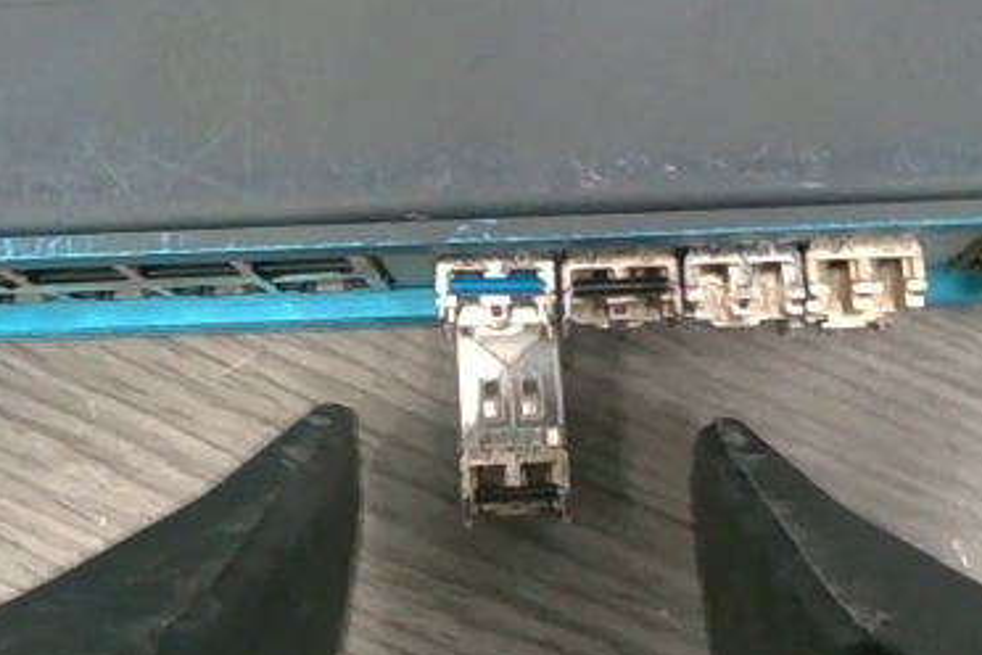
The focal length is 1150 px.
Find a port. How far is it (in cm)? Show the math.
Position in the image: (867, 270)
Opposite edges: (806, 283), (927, 283)
Apparent span = 927 - 806 = 121 px
Actual span ~ 1.4 cm
Depth = focal length * actual span / apparent span = 1150 * 1.4 / 121 = 13.3 cm
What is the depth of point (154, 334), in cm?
16.4
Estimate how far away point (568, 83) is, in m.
0.125
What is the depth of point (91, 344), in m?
0.165
